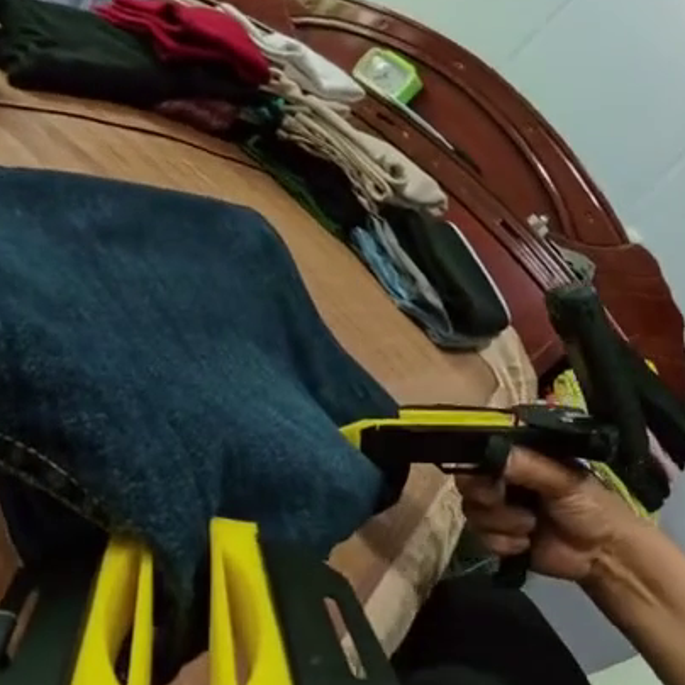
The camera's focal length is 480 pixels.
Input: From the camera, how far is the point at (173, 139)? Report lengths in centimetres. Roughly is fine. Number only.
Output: 110
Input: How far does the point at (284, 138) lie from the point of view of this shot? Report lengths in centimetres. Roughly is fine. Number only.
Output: 141
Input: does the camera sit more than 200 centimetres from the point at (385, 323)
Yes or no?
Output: no
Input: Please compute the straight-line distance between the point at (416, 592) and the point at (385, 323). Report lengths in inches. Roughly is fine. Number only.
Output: 25
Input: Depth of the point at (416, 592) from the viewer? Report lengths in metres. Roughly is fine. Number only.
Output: 0.49
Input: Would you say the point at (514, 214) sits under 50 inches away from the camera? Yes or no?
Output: no
